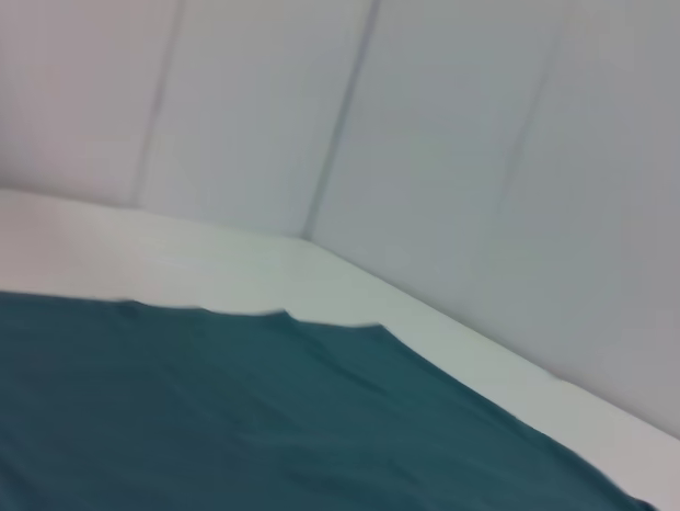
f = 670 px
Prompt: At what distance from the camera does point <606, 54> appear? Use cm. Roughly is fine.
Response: Maybe 98 centimeters.

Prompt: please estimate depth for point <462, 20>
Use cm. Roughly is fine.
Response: The depth is 115 centimeters.

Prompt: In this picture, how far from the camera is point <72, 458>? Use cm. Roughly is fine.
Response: About 38 centimeters from the camera.

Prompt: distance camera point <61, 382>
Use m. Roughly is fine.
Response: About 0.46 meters from the camera.

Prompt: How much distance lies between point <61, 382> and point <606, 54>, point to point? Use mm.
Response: They're about 865 millimeters apart.

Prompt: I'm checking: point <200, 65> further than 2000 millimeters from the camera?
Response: No

